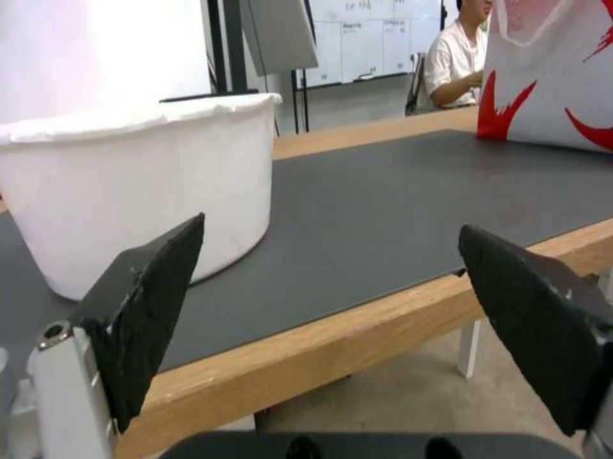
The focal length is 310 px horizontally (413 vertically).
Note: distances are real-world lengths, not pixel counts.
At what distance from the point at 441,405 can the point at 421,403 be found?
0.239 ft

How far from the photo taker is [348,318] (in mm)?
202

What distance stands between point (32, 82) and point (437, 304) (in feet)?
2.689

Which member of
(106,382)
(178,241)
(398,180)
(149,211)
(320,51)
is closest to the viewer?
(106,382)

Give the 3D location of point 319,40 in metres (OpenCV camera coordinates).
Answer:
(0.116, -1.301, 2.810)

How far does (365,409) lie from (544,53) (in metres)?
1.017

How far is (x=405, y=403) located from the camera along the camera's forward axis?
3.825ft

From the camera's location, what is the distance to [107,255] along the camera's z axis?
21.5cm

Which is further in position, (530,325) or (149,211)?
(149,211)

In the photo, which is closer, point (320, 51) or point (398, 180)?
point (398, 180)

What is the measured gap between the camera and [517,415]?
1094mm

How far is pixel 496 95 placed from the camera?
0.516m

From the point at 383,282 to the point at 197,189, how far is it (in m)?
0.144

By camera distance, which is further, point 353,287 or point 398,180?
point 398,180

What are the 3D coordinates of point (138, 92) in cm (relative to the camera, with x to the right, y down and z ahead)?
(-38.4, -23.5, 69.7)

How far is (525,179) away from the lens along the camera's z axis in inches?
14.34

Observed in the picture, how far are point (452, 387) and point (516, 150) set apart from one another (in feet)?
3.122

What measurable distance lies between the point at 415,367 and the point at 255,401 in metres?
1.277

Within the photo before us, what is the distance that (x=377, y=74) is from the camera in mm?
3091

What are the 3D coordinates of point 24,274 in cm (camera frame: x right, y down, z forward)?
(-26.1, 3.1, 28.1)

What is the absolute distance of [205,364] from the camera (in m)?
0.178

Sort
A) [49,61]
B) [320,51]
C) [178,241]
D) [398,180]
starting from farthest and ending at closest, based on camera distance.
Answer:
[320,51] > [49,61] > [398,180] > [178,241]

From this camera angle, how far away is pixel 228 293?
23.1 cm
